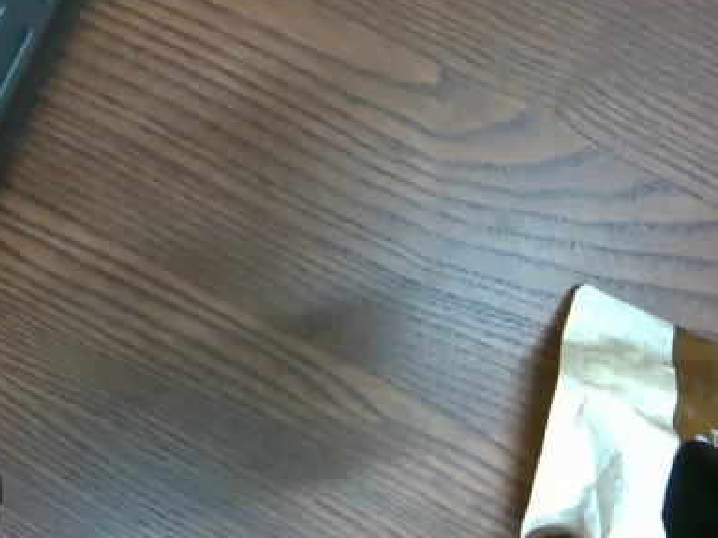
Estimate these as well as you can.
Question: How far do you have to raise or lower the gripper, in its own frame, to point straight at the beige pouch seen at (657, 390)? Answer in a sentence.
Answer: It's 7.0 centimetres down.

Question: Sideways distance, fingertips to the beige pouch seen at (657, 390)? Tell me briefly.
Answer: Just about 12.8 centimetres to the right.

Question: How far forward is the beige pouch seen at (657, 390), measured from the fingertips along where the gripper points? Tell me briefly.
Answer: 11.2 centimetres ahead.

